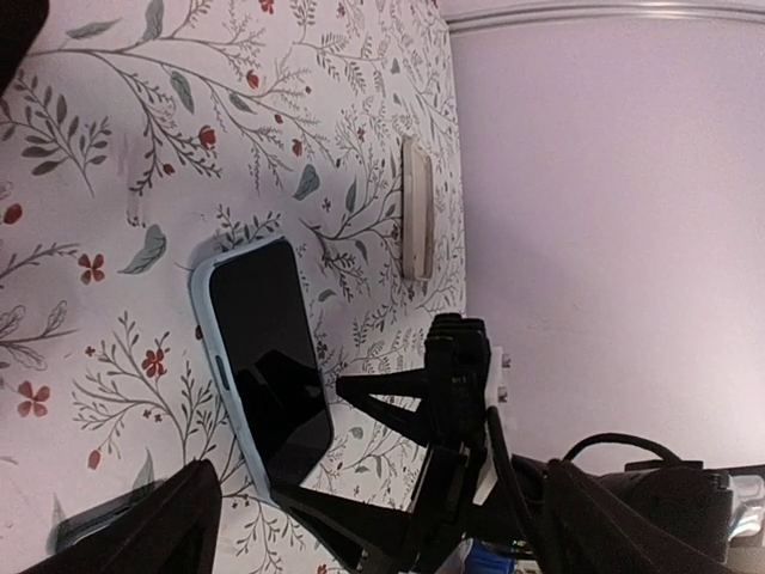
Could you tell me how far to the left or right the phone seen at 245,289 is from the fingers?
Left 6.7 centimeters
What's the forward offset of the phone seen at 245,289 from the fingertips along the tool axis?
11.2 centimeters
